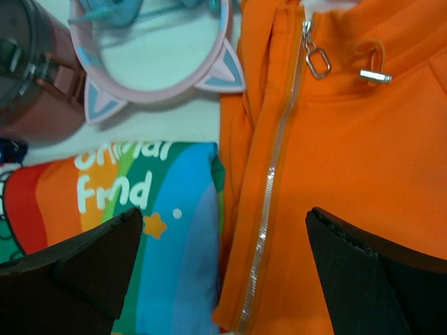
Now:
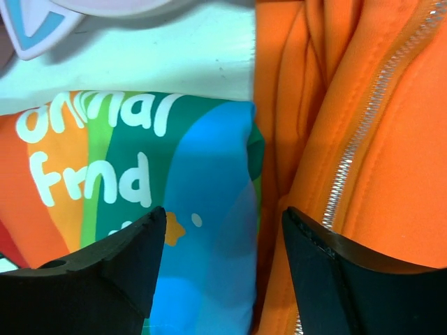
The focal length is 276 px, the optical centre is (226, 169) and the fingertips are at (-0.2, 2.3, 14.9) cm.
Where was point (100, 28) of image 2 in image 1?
[134, 111]
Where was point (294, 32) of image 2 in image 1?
[237, 111]
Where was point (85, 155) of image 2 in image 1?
[113, 180]
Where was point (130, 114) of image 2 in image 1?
[147, 150]
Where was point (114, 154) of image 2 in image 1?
[131, 174]
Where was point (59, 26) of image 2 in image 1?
[114, 108]
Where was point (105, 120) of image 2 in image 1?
[131, 155]
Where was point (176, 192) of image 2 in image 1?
[165, 194]
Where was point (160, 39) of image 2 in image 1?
[168, 117]
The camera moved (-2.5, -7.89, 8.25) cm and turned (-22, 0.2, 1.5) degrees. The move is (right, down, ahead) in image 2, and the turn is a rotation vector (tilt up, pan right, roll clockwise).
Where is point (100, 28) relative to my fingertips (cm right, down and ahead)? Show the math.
In image 1: (134, 111)
Lens distortion: small
Corrected for the turn = (134, 111) rotated by (22, -0.2, -1.5) degrees = (113, -13)
Disparity in y = -13 - 28 = -41 px
Pixels from centre = -13 - 169 = -182 px
Depth = (focal length * move down - pixels from centre * move ahead) / disparity = (276 * (-7.89) - (-182) * 8.25) / (-41) = (-2177.64 - (-1501.5)) / (-41) = -676.14 / (-41) = 16.5 cm
Right of the camera ~ -7.7 cm
Down from the camera ~ -8.5 cm
Offset = (right, down, depth) - fingertips = (-7.7, -8.5, 16.5) - (-0.2, 2.3, 14.9) = (-7.5, -10.8, 1.6) cm
If I closed now, would that point be between the fingertips? no
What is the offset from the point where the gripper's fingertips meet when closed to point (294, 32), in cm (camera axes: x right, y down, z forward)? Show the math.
In image 1: (237, 111)
Lens distortion: small
Corrected for the turn = (237, 111) rotated by (22, -0.2, -1.5) degrees = (235, -17)
Disparity in x = 235 - 294 = -59 px
Pixels from centre = 235 - 226 = 9 px
Depth = (focal length * move right - pixels from centre * move ahead) / disparity = (276 * (-2.5) - 9 * 8.25) / (-59) = (-690 - 74.25) / (-59) = -764.25 / (-59) = 13.0 cm
Right of the camera = (x - centre x) * depth / focal length = (294 - 226) * 13.0 / 276 = 3.2 cm
Down from the camera = (y - centre y) * depth / focal length = (32 - 169) * 13.0 / 276 = -6.5 cm
Offset = (right, down, depth) - fingertips = (3.2, -6.5, 13.0) - (-0.2, 2.3, 14.9) = (3.4, -8.8, -1.9) cm
If I closed now, would that point be between the fingertips? no
